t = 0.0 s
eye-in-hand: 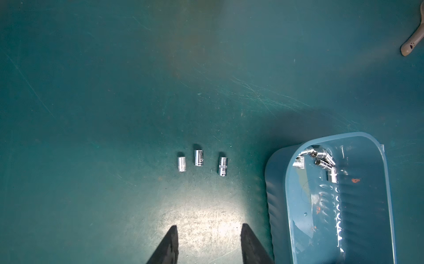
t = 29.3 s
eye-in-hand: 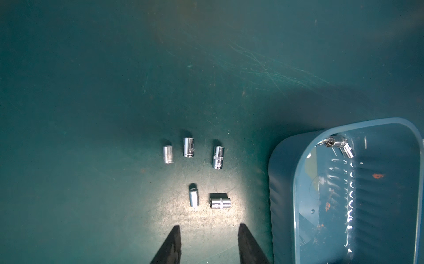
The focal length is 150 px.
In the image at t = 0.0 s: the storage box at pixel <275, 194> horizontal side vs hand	right
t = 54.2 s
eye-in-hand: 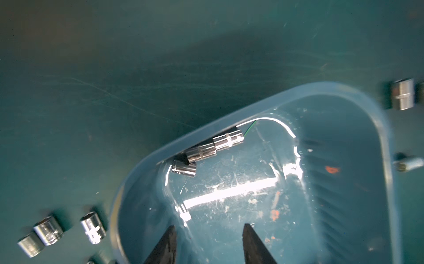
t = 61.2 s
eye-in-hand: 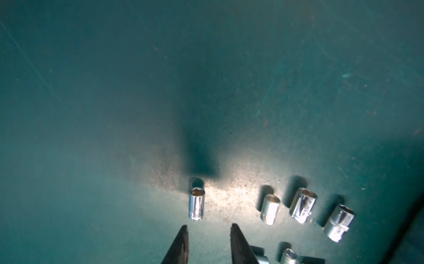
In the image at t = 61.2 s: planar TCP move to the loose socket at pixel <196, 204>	left: 10 mm, up: 0 mm
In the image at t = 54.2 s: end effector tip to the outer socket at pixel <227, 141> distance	61 mm
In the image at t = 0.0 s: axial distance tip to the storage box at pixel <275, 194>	80 mm
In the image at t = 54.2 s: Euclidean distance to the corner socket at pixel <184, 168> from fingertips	52 mm
